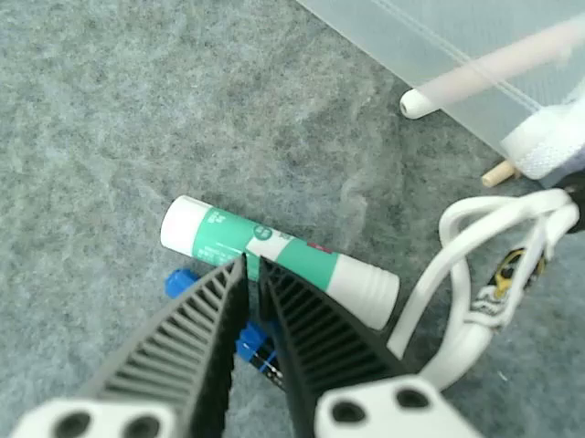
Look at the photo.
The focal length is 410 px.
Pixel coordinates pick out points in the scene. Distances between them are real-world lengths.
Distance between the spot at column 499, row 397 and the spot at column 300, row 100 please
Answer: 13.7 centimeters
In this picture, how far from the camera is the spot at column 499, row 397?
Answer: 14.6 centimeters
How far does the spot at column 445, row 15 lie from the point of view of this shot?
Answer: 15.7 centimeters
